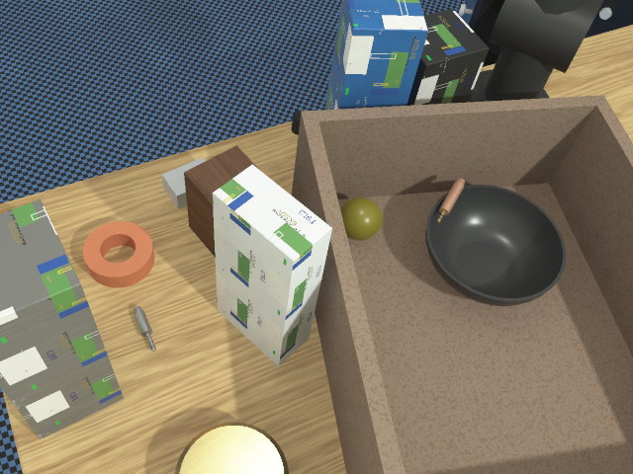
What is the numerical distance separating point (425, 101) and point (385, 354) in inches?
10.51

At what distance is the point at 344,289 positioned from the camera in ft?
1.583

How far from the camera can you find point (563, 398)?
579mm

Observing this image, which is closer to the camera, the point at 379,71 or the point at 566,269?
the point at 379,71

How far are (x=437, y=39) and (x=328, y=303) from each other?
0.301 m

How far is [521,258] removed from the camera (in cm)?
65.2

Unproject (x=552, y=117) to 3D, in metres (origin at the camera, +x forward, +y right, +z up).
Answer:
(0.632, 0.227, 0.116)

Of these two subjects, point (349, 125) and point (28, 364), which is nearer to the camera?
point (28, 364)

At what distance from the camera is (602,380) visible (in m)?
0.593

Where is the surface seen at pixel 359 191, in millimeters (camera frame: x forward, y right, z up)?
(675, 44, 47)

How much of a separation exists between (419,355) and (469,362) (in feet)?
0.148

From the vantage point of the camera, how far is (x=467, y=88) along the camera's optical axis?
27.28 inches

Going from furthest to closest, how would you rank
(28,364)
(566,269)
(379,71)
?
1. (566,269)
2. (379,71)
3. (28,364)

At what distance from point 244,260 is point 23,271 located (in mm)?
155

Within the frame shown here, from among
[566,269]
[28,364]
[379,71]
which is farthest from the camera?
[566,269]

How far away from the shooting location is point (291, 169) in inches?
27.62

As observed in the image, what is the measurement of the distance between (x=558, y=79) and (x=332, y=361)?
1.686 ft

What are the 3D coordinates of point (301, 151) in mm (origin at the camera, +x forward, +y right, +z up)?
(602, -14, 79)

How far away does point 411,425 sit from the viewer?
55.0 centimetres

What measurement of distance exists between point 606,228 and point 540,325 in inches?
4.51

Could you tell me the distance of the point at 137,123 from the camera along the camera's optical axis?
1.796 metres

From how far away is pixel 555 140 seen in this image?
0.663 metres
